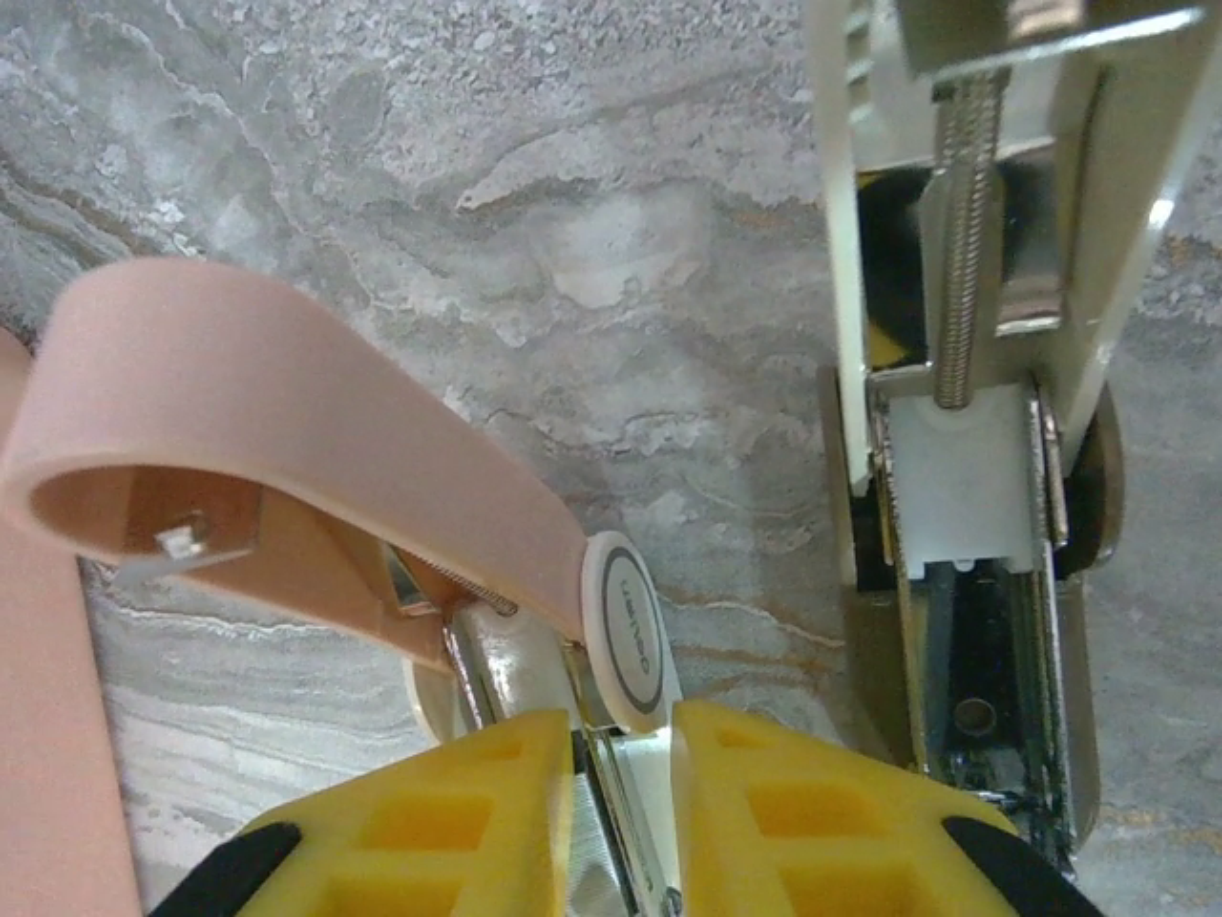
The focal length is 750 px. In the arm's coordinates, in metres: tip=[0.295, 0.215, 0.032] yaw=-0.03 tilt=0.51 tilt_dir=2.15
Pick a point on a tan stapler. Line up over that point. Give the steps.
Tan stapler: at (965, 480)
Where the gripper would land: (622, 741)
Offset right in the picture ≈ 0.039 m
Offset up in the picture ≈ 0.033 m
Picture right, in the arm's axes = (cos(yaw), sin(yaw)) = (cos(-0.03), sin(-0.03)) = (1.000, -0.030)
Picture up, in the arm's axes = (-sin(yaw), cos(yaw)) = (0.030, 1.000)
Move = offset right * picture right + offset up * picture up = 0.039 * (1.000, -0.030) + 0.033 * (0.030, 1.000) = (0.040, 0.032) m
Target = tip + move = (0.295, 0.215) + (0.040, 0.032) = (0.335, 0.247) m
Length of the move = sqrt(0.040^2 + 0.032^2) = 0.051 m
Lined up to begin with (within 0.02 m)? 0.051 >= 0.02, so no
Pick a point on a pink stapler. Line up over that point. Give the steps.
Pink stapler: at (289, 423)
Where the gripper would land: (622, 741)
Offset right in the picture ≈ -0.007 m
Offset up in the picture ≈ 0.040 m
Picture right, in the arm's axes = (cos(yaw), sin(yaw)) = (cos(-0.03), sin(-0.03)) = (1.000, -0.030)
Picture up, in the arm's axes = (-sin(yaw), cos(yaw)) = (0.030, 1.000)
Move = offset right * picture right + offset up * picture up = -0.007 * (1.000, -0.030) + 0.040 * (0.030, 1.000) = (-0.006, 0.040) m
Target = tip + move = (0.295, 0.215) + (-0.006, 0.040) = (0.289, 0.255) m
Length of the move = sqrt((-0.006)^2 + 0.040^2) = 0.040 m
Lined up to begin with (within 0.02 m)? 0.040 >= 0.02, so no
